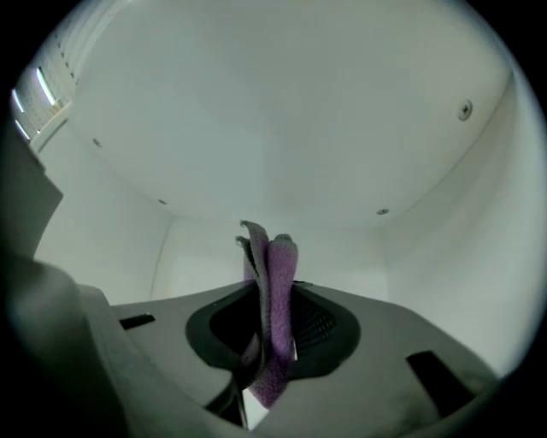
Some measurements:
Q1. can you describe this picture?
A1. a fisheye view shows a folded purple and grey piece of fabric at a dark gripper, with white panels and a few screws behind it.

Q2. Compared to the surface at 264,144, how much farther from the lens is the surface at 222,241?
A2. The surface at 222,241 is farther by 11.5 centimetres.

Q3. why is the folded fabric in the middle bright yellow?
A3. it's not yellow, it's purple and grey

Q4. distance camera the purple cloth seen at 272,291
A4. About 8.9 centimetres.

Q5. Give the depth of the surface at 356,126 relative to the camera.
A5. Its depth is about 6.1 centimetres.

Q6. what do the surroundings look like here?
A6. plain white walls or panels with screws

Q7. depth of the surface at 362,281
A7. About 14.8 centimetres.

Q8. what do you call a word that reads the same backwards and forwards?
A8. a palindrome

